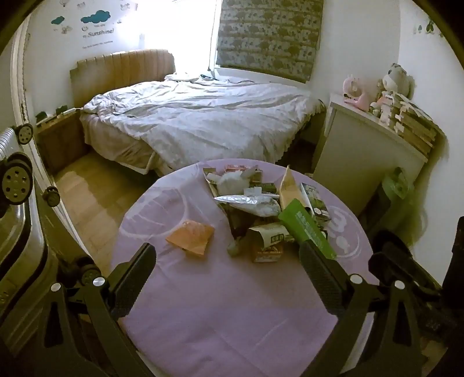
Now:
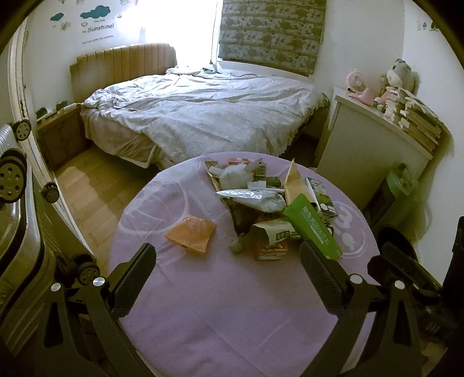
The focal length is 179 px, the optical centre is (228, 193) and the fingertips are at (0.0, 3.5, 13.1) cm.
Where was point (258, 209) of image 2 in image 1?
[254, 213]
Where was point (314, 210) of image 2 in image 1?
[308, 215]
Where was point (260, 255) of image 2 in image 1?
[257, 257]
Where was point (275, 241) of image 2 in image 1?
[269, 244]
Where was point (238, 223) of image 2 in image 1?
[235, 227]
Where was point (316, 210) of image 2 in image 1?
[310, 214]
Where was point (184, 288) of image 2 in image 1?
[184, 289]
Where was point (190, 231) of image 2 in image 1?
[190, 235]
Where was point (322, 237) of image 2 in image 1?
[316, 240]
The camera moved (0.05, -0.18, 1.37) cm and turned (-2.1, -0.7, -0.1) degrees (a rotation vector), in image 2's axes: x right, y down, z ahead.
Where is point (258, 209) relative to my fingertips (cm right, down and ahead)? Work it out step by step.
In image 1: (254, 213)
Lens distortion: small
Corrected for the turn = (254, 213) rotated by (2.1, 0.7, 0.1) degrees = (256, 206)
Parallax in y = 206 - 209 = -3 px, too small to triangulate
Estimated depth: about 27.6 cm
Right of the camera: about 4.8 cm
Down from the camera: about 2.4 cm
Offset = (right, down, depth) - fingertips = (4.8, 2.4, 27.6) - (0.0, 3.5, 13.1) = (4.8, -1.1, 14.5) cm
Between the fingers? no
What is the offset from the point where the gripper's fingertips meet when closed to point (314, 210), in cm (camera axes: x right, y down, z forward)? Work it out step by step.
In image 1: (308, 215)
Lens distortion: small
Corrected for the turn = (308, 215) rotated by (2.1, 0.7, 0.1) degrees = (310, 209)
Parallax in x = 310 - 314 = -4 px, too small to triangulate
Estimated depth: about 29.3 cm
Right of the camera: about 15.4 cm
Down from the camera: about 3.1 cm
Offset = (right, down, depth) - fingertips = (15.4, 3.1, 29.3) - (0.0, 3.5, 13.1) = (15.4, -0.4, 16.2) cm
Between the fingers? no
